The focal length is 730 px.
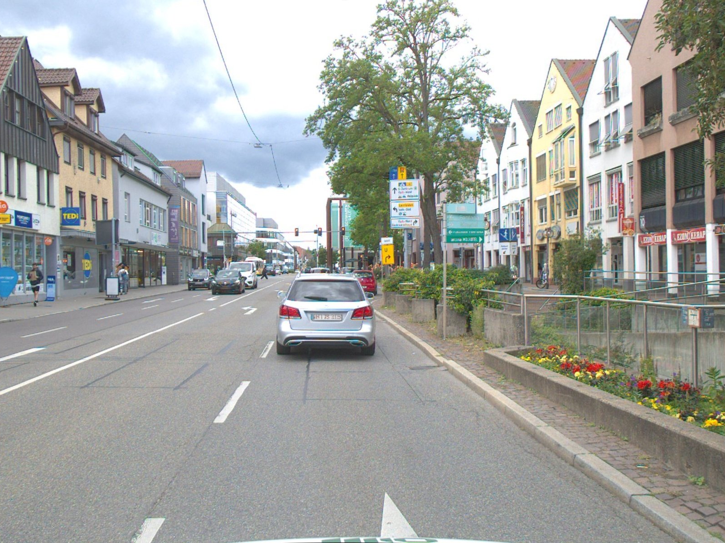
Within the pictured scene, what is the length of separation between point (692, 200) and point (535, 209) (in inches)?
1175

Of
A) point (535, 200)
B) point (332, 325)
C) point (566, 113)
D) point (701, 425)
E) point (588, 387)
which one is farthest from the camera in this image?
point (535, 200)

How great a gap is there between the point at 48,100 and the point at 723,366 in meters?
39.4

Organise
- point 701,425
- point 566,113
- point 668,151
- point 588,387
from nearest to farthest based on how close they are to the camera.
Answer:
point 701,425
point 588,387
point 668,151
point 566,113

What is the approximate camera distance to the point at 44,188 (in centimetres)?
3565

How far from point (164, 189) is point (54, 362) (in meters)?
52.0

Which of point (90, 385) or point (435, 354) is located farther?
point (435, 354)

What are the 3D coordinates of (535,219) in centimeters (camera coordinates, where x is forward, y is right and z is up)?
(6088, 1429, 408)

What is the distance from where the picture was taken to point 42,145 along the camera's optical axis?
35193mm

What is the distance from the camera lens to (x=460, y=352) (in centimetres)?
1344

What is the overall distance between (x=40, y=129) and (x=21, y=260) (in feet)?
22.3

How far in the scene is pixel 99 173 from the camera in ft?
148

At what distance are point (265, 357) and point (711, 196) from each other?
23.2m

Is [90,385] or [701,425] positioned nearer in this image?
[701,425]

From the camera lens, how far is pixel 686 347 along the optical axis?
19.9 meters

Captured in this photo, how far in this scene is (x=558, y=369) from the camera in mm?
9329

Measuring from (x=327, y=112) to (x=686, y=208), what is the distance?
20.1 m

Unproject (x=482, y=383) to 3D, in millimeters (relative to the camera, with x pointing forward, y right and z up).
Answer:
(9492, 1551, -1379)

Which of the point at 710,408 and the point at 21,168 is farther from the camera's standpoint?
the point at 21,168

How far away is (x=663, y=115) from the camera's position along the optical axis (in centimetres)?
3342

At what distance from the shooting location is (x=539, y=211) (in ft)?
198

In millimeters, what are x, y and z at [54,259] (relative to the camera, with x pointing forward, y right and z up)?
(37245, -15893, 613)

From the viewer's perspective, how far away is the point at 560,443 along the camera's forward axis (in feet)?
21.3
